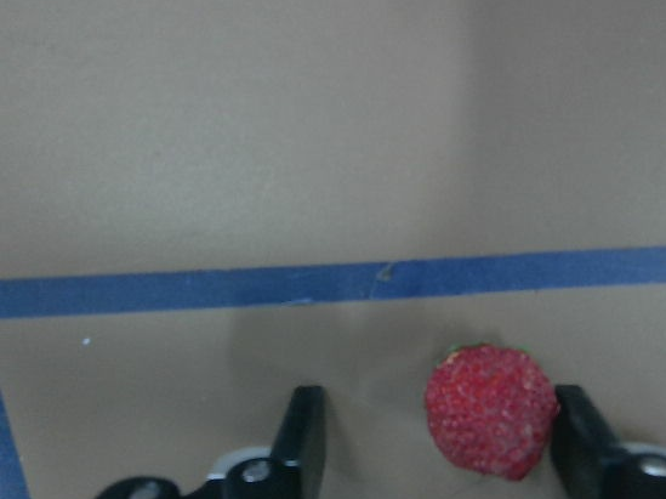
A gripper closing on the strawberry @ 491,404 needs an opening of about 29mm.
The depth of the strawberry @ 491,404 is 122mm.
